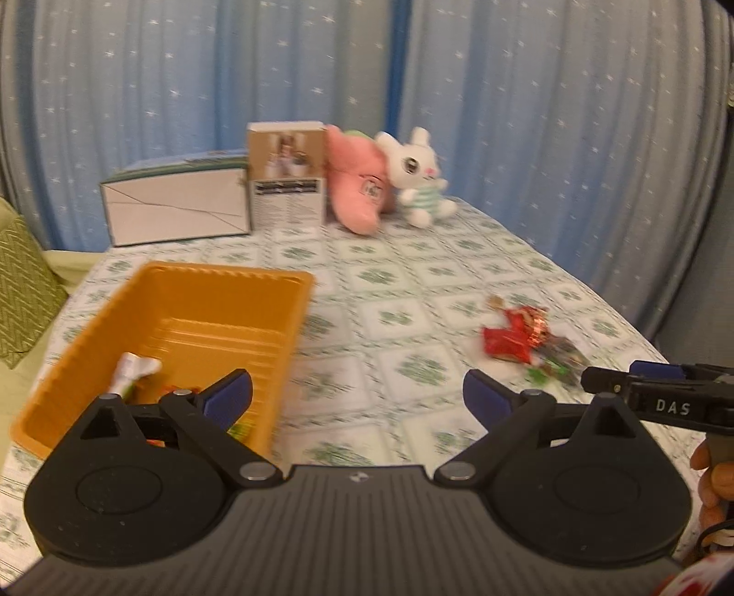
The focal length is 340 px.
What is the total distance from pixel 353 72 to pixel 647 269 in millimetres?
1155

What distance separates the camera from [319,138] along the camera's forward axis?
0.54 metres

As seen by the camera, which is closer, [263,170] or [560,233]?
[263,170]

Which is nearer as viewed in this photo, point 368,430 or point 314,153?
point 368,430

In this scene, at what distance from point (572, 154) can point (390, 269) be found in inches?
28.78

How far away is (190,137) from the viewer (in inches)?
30.78

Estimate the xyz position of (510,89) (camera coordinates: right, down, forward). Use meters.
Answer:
(0.406, -0.535, 0.735)

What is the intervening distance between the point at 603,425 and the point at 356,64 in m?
0.80

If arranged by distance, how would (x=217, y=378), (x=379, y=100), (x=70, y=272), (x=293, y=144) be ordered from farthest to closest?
(x=70, y=272) > (x=379, y=100) > (x=293, y=144) > (x=217, y=378)

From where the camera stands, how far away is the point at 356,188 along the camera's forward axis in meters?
0.60

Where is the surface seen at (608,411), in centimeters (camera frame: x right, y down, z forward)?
(6.8, 3.3, 7.0)

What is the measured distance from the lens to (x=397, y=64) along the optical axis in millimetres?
674

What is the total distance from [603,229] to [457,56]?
0.77 metres

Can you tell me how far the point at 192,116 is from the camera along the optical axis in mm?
750

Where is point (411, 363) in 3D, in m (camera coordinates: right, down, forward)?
(0.055, 0.076, 0.347)

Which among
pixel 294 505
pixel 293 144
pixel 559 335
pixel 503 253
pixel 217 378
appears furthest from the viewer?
pixel 503 253

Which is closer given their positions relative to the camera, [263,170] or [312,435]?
[312,435]

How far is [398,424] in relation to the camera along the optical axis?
0.28 metres

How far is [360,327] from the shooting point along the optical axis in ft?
1.29

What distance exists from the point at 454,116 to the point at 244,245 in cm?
58.0

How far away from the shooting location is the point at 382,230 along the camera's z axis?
2.061 feet

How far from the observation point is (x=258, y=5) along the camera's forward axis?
0.60 meters

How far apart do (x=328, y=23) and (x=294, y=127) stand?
38.2cm
